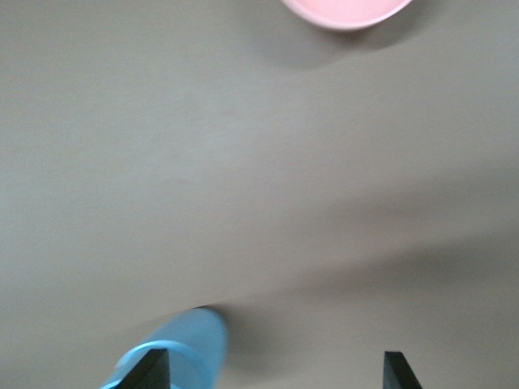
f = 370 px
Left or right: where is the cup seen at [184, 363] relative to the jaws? left
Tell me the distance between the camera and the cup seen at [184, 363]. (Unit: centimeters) 27
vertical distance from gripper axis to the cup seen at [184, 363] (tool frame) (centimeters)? down: 5
